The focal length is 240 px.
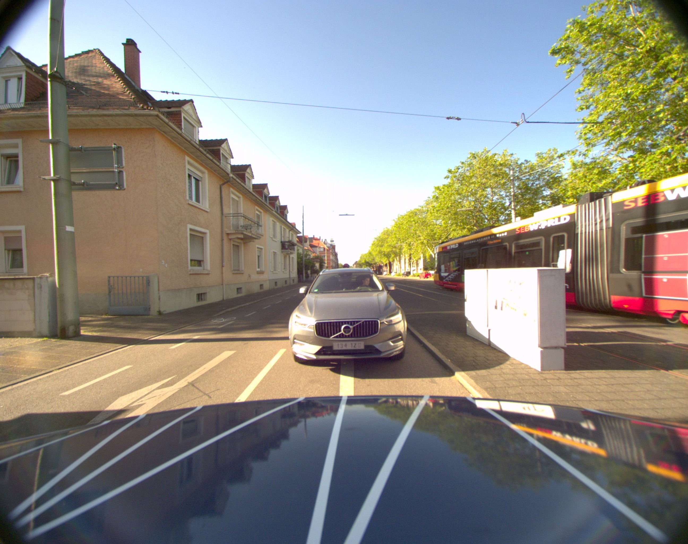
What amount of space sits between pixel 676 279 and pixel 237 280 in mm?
17749

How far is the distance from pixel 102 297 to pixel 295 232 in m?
25.2

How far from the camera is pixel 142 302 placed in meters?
9.15

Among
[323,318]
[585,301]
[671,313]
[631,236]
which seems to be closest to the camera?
[323,318]

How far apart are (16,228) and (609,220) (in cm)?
1962

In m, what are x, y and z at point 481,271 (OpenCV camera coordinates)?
(6.65, -0.13, 11.81)

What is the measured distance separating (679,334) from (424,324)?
539cm

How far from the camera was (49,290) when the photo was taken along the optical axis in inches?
231

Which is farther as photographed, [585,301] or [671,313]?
[585,301]

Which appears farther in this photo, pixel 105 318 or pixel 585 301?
pixel 105 318

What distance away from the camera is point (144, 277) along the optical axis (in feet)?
30.4

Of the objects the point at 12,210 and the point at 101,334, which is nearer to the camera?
the point at 101,334

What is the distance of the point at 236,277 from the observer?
1576cm

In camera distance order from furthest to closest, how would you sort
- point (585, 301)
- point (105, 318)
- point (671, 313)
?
point (105, 318)
point (585, 301)
point (671, 313)

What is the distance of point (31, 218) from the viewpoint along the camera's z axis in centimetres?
921

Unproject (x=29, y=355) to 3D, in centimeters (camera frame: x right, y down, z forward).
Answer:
(-676, 172, 518)

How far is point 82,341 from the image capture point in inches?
242

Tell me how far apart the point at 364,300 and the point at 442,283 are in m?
13.9

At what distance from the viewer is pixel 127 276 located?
927cm

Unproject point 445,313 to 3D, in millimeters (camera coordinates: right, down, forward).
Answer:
(3561, 1355, 8558)

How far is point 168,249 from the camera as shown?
32.4 ft

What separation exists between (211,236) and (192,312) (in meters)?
4.49

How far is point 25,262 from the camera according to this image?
30.4 feet
